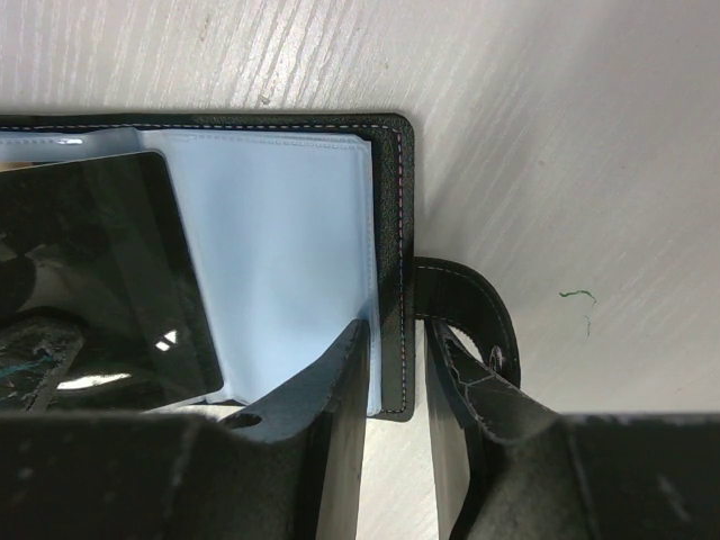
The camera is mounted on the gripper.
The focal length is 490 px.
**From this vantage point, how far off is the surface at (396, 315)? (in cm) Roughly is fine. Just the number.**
15

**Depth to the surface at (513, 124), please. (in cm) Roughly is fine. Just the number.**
12

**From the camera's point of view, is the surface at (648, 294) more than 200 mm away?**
no

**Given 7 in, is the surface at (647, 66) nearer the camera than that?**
yes

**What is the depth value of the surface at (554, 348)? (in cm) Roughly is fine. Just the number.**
15

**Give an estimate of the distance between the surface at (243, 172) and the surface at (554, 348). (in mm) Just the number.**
106

